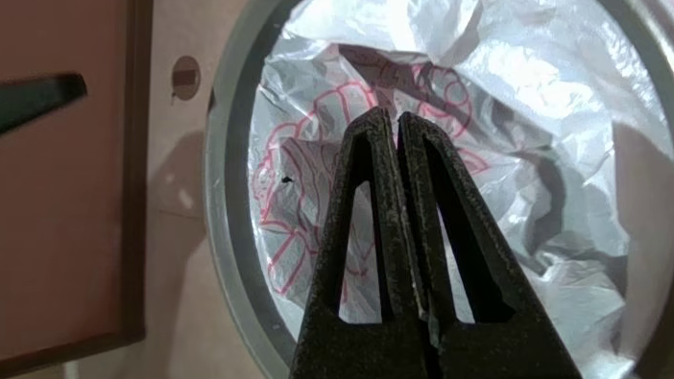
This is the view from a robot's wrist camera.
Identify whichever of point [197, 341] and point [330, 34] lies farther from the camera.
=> point [197, 341]
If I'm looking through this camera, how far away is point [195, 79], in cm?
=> 80.5
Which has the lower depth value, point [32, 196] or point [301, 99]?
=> point [301, 99]
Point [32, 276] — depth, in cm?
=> 79.8
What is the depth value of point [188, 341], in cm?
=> 81.9
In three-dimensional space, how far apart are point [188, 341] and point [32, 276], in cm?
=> 21.4
